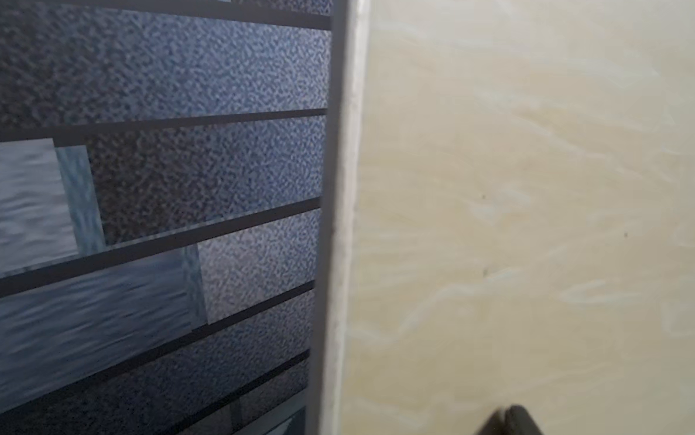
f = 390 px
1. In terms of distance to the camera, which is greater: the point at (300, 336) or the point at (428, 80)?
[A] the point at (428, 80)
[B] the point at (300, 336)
B
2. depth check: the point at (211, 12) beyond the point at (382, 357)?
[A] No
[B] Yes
B
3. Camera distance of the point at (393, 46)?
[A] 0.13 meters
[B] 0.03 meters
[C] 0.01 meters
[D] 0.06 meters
D
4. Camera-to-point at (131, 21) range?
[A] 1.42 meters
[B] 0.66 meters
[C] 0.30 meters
C
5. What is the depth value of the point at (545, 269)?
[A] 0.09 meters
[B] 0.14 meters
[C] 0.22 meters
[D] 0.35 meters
A
